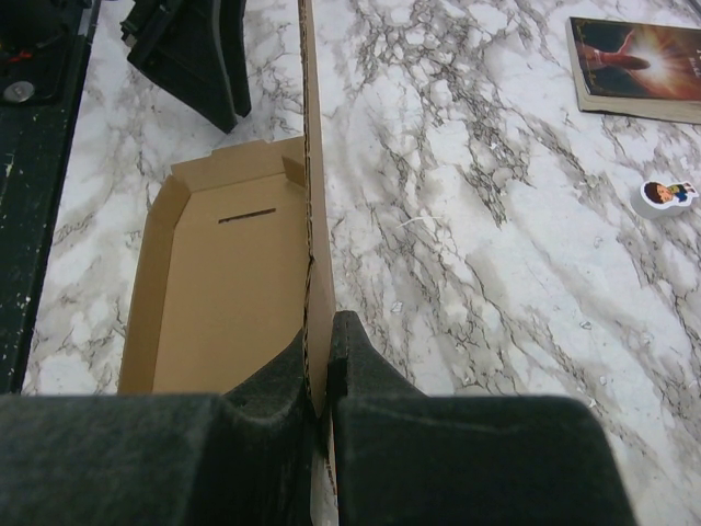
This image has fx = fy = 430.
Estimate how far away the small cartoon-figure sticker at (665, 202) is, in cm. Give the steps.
True size ≈ 2.7 cm
Opposite edges: (665, 185), (665, 215)
Apparent size = 215 - 185 = 30 px
Distance from the camera = focal length * true size / apparent size = 430 * 2.7 / 30 = 38.7 cm
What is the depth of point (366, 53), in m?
0.47
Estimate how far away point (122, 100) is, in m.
0.43
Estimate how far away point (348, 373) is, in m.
0.09
